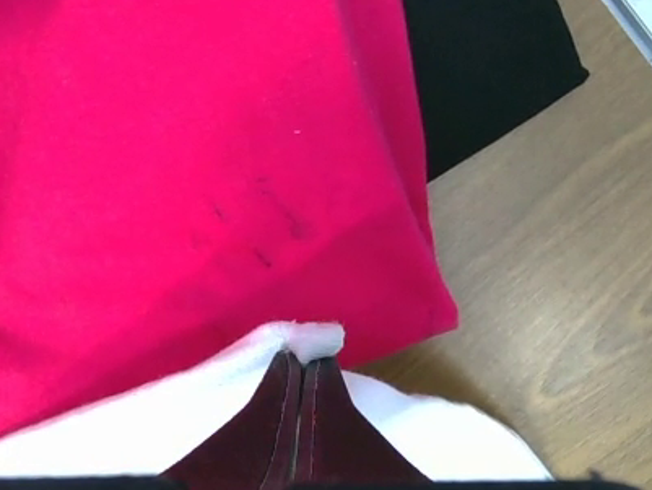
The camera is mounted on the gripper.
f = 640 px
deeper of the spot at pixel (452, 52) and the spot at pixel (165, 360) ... The spot at pixel (452, 52)
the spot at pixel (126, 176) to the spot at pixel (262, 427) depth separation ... 8.4 cm
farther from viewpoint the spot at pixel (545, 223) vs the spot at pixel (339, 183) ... The spot at pixel (545, 223)
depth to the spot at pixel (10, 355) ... 18.6 cm
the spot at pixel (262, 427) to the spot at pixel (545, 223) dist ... 17.8 cm
